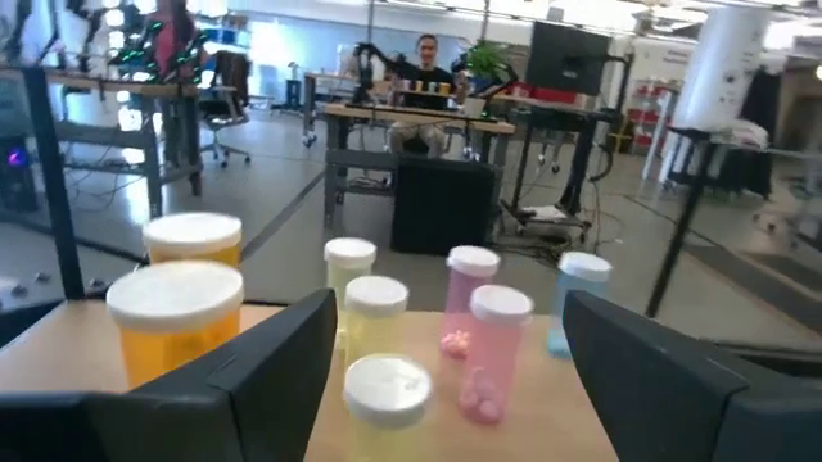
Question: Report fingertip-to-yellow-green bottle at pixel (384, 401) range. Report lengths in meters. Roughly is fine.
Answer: 0.04 m.

